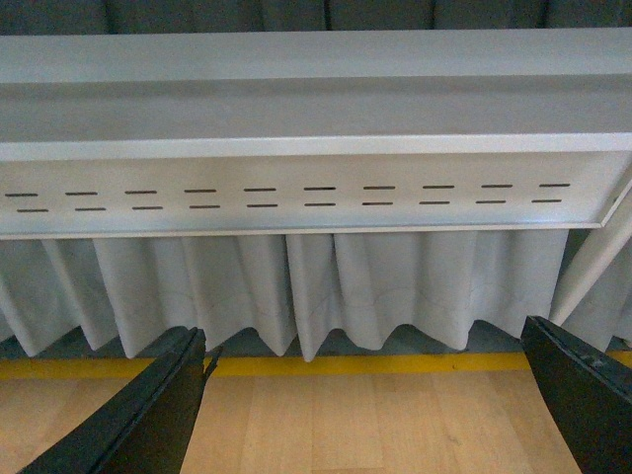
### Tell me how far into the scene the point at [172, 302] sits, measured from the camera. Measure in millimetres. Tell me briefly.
Roughly 783 millimetres.

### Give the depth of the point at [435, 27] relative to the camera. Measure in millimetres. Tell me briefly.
Roughly 553 millimetres.

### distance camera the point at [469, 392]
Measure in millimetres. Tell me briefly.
The depth is 760 millimetres.

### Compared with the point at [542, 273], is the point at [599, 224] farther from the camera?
nope

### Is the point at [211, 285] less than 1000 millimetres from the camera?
yep

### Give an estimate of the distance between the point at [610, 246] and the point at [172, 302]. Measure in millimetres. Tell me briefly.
About 778 millimetres, straight-line.

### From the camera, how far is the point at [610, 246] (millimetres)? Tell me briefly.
Somewhere near 612 millimetres.

